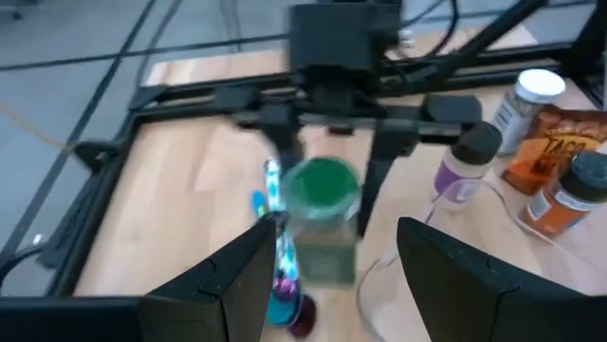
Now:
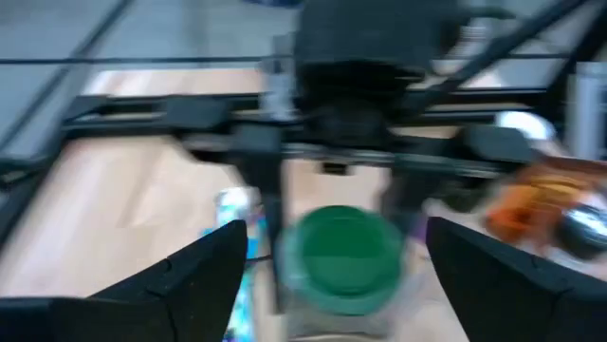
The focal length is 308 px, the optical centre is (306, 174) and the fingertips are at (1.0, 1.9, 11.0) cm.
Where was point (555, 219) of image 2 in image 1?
[567, 170]
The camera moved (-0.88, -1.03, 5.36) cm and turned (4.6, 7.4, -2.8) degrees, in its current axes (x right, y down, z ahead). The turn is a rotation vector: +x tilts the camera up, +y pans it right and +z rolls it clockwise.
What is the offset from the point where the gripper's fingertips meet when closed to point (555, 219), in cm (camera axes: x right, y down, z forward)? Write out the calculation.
Same point in image 1: (567, 170)
Lens distortion: small
With the camera's turn undone = (567, 170) rotated by (-4.6, -7.4, 2.8) degrees = (505, 205)
Parallax in x = 505 - 555 = -50 px
Pixels from centre = 505 - 306 = 199 px
Depth = (focal length * move right - pixels from centre * move ahead) / parallax = (308 * (-0.88) - 199 * 5.36) / (-50) = (-271.04 - 1066.64) / (-50) = -1337.68 / (-50) = 26.8 cm
Right of the camera ≈ 22.0 cm
Down from the camera ≈ 4.0 cm
Offset = (right, down, depth) - fingertips = (22.0, 4.0, 26.8) - (1.0, 1.9, 11.0) = (21.0, 2.1, 15.8) cm
Between the fingers? no
